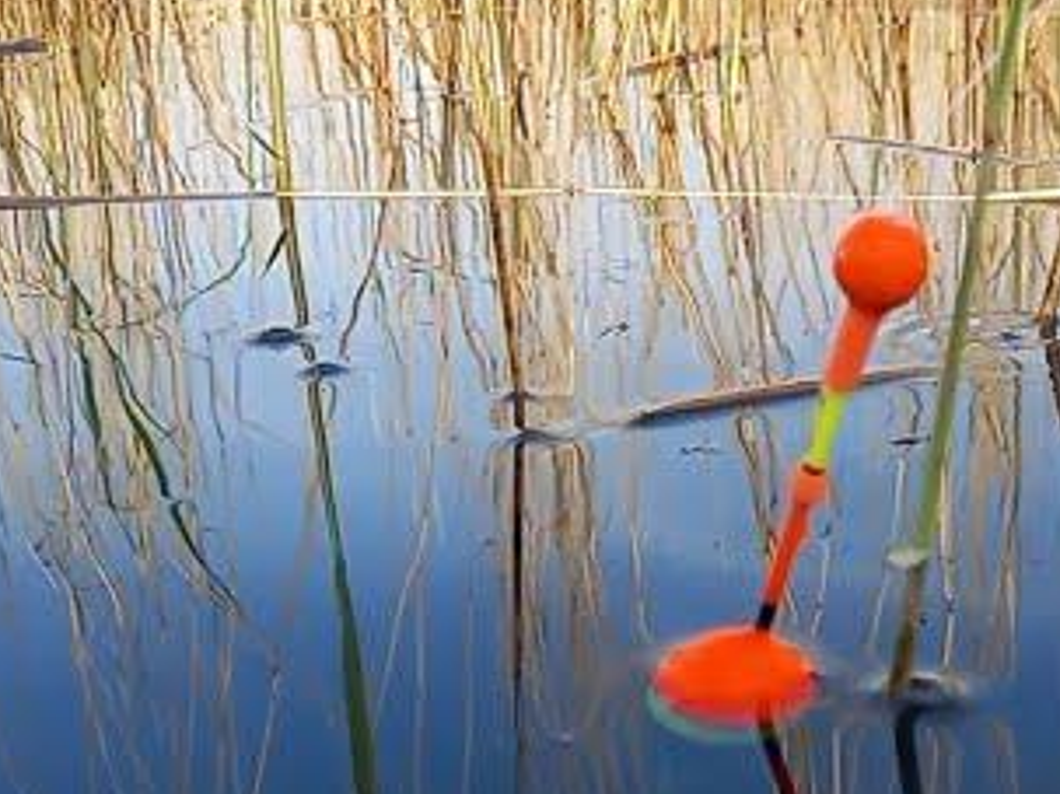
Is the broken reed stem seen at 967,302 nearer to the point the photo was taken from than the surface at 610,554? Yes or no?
Yes.
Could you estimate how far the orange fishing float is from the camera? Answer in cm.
44 cm.
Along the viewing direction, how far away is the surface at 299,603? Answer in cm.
47 cm.
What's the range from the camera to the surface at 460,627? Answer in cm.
46 cm.
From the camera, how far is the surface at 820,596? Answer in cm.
47 cm.
